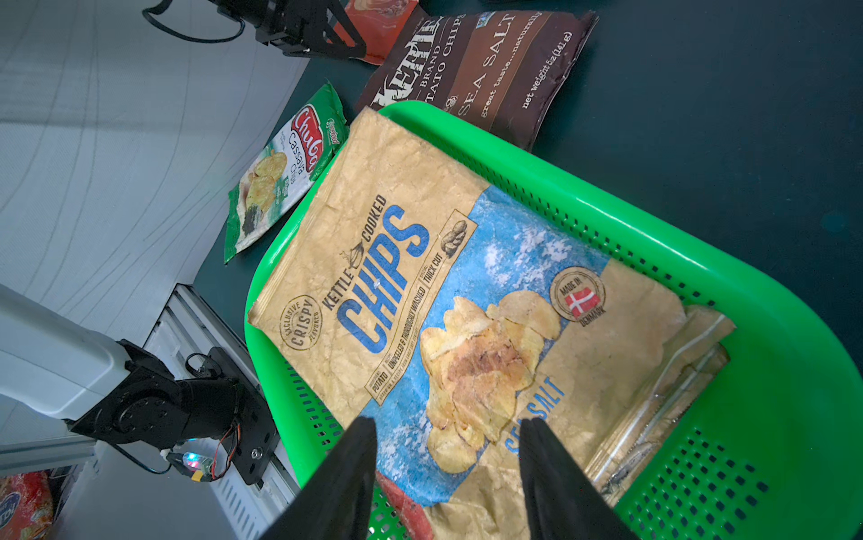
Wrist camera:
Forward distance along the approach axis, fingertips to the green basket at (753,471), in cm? 2.5 cm
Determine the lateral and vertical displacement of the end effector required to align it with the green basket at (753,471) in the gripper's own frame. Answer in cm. 14.6 cm to the right / 5.8 cm down
